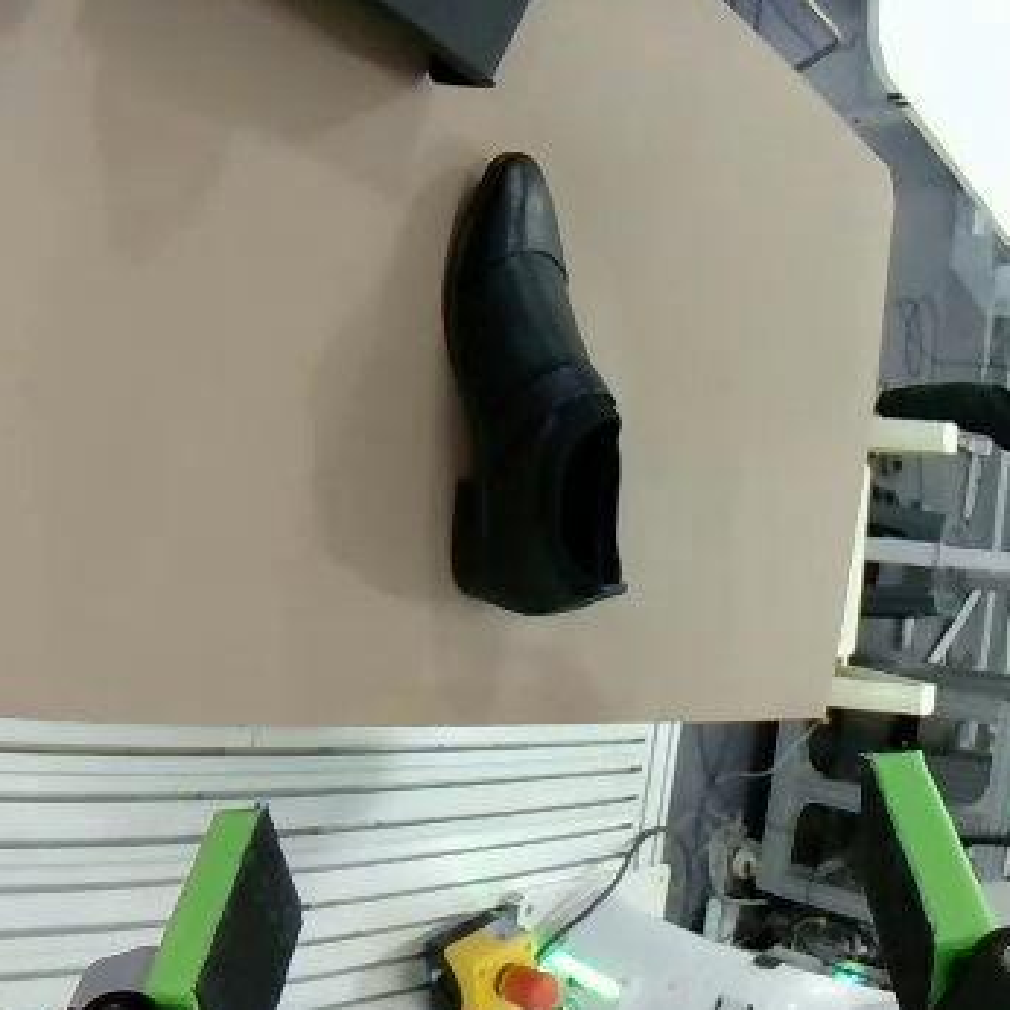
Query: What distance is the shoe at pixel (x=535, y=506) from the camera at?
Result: 0.578 m.
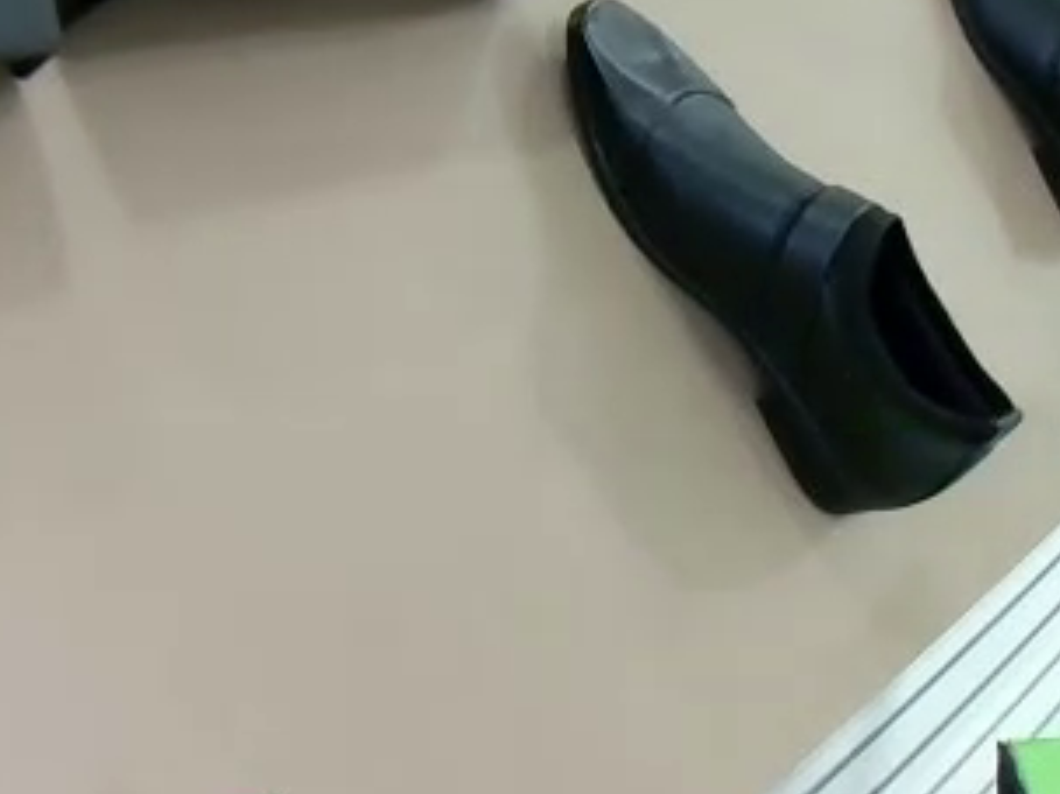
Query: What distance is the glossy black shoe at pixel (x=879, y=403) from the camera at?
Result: 0.534 m.
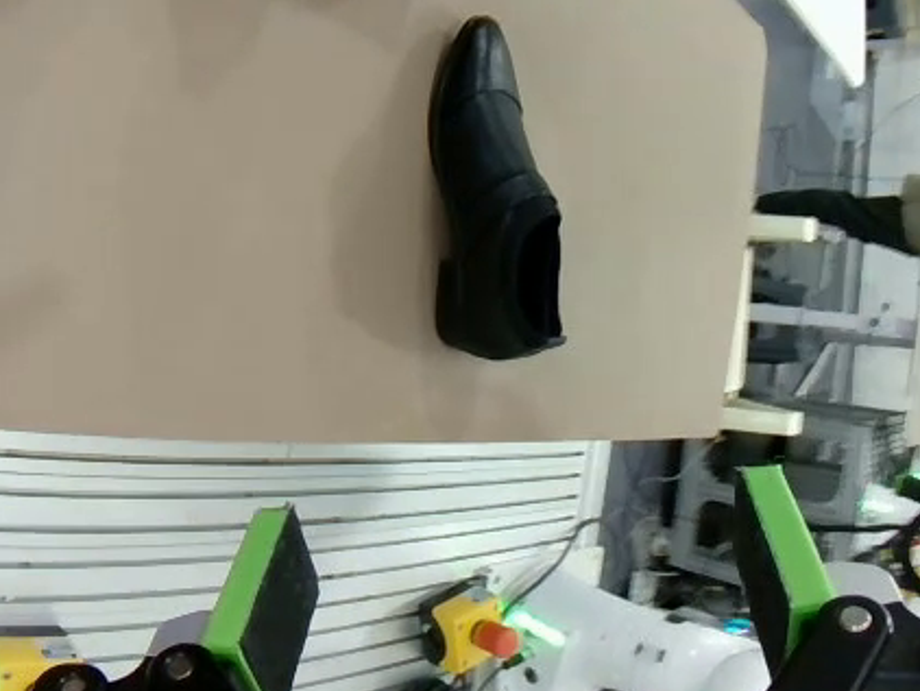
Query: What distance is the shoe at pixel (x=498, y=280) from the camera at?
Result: 0.580 m.
